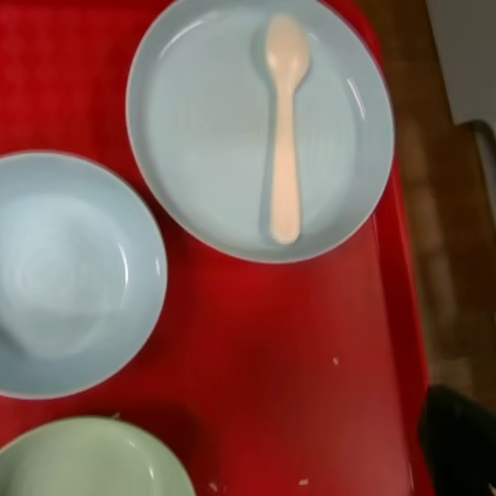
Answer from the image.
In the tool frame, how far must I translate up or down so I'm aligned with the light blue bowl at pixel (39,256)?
The TCP, moving up or down in the gripper frame to center on the light blue bowl at pixel (39,256), needs to go 4.6 cm down.
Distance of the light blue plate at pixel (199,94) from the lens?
It's roughly 29.2 cm from the lens.
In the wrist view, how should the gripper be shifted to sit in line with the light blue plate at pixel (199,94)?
Move 0.5 cm left and 3.5 cm up to align with the light blue plate at pixel (199,94).
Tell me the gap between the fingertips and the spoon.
The gap is 27.5 cm.
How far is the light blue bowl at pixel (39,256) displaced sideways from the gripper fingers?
From here, 9.7 cm left.
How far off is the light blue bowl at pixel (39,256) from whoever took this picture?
Its depth is about 26.0 cm.
